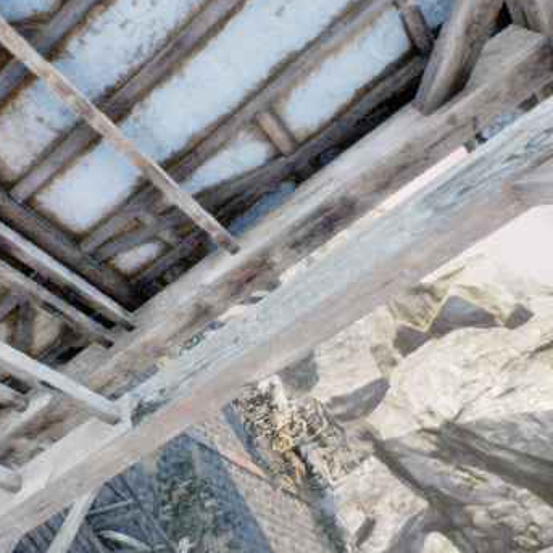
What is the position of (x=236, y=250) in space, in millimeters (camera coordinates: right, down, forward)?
(-262, -160, 3102)

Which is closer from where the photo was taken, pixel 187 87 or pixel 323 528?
pixel 187 87

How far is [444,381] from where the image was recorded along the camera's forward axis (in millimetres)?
34625

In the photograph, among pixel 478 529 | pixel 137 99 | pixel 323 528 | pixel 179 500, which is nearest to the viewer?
pixel 137 99

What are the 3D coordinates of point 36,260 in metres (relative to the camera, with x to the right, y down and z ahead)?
(-1.35, -0.09, 2.69)

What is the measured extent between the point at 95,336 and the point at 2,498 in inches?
46.4

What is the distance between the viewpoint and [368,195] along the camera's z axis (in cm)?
303

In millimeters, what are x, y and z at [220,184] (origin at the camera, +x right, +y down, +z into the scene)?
(-360, -561, 3102)

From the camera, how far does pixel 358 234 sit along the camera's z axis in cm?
268

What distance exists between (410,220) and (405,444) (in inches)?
1282

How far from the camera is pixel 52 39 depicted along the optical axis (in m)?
2.26

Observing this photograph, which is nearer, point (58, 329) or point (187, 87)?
point (187, 87)

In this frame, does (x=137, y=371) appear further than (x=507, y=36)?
Yes

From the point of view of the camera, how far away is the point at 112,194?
2903mm

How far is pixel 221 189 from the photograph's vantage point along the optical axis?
3.10 metres

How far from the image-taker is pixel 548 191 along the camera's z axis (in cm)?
240

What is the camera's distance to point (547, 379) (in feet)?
107

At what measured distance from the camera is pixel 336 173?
303 centimetres

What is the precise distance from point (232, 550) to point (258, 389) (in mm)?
6514

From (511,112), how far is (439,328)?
112 ft

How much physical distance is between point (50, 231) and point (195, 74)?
1.22 m

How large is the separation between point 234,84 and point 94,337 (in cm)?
177

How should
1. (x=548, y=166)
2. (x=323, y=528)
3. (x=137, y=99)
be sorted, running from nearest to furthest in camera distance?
(x=548, y=166) < (x=137, y=99) < (x=323, y=528)
